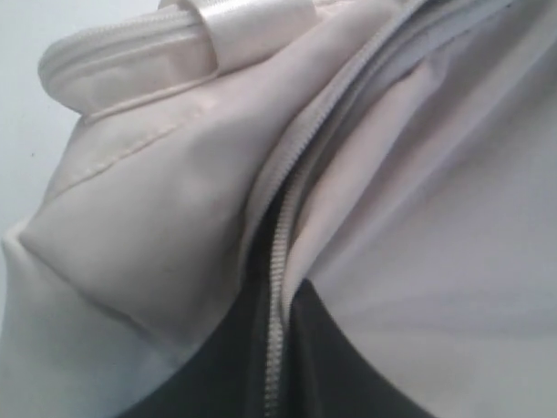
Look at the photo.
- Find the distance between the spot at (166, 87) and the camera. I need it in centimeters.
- about 13.3 centimeters
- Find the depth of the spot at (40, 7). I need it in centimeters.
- about 25.2 centimeters
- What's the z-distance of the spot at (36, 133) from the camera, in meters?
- about 0.238 meters
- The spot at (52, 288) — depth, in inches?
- about 4.5 inches
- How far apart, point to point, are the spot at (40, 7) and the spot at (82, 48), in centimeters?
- about 16.1 centimeters
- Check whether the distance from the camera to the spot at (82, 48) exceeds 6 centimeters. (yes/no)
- yes
